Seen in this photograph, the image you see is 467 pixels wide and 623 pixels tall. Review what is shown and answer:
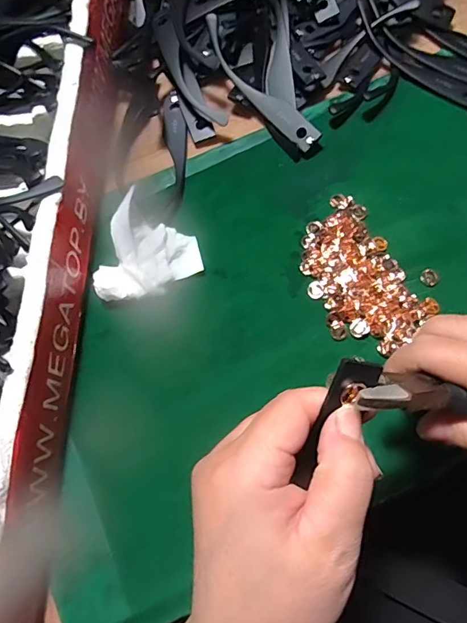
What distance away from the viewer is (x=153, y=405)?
307 mm

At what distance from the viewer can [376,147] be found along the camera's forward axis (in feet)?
1.183

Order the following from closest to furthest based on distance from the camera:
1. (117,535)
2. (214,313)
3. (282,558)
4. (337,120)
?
(282,558)
(117,535)
(214,313)
(337,120)

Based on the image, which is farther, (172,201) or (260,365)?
(172,201)

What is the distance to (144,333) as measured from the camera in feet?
1.048

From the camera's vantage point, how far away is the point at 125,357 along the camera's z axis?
317 mm

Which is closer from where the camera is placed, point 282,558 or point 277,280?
point 282,558

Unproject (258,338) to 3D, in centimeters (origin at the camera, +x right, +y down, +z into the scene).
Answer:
(1.8, 1.9, 31.6)

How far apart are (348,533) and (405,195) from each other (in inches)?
10.54

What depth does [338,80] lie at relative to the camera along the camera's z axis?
0.379m

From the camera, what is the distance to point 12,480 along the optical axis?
0.785 feet

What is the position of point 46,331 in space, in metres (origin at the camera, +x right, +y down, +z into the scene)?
(-0.116, 0.012, 0.275)

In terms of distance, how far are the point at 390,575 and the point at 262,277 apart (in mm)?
253

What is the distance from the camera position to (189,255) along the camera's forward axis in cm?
33.5

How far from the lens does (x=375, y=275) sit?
12.54 inches

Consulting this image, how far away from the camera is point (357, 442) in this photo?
169 millimetres

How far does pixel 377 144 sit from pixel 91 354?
0.280m

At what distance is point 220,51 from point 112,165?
0.132 metres

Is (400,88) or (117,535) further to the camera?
(400,88)

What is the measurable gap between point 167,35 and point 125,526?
0.388 m

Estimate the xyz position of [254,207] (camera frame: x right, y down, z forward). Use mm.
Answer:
(17, -83, 351)

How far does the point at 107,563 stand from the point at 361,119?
1.245 ft

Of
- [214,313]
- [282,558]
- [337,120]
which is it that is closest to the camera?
[282,558]
